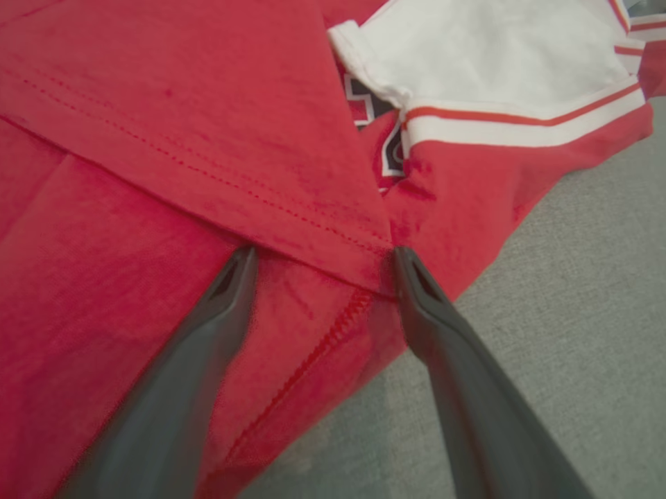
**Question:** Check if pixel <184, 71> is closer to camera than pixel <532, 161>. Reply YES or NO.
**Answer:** YES

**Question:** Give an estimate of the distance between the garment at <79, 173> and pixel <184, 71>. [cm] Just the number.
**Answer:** 4.6

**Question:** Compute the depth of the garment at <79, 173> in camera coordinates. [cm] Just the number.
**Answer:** 9.3

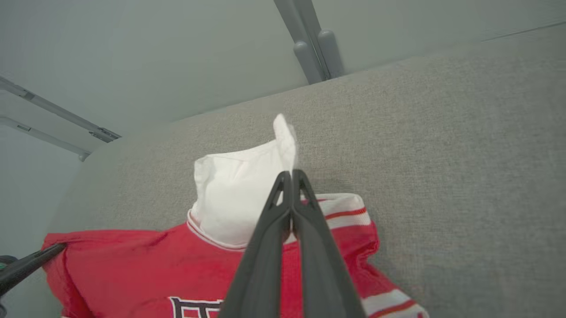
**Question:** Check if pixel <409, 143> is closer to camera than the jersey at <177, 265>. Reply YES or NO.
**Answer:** YES

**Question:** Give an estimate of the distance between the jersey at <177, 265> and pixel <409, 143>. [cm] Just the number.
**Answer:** 25.8

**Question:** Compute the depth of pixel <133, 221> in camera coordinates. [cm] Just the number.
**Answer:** 29.7

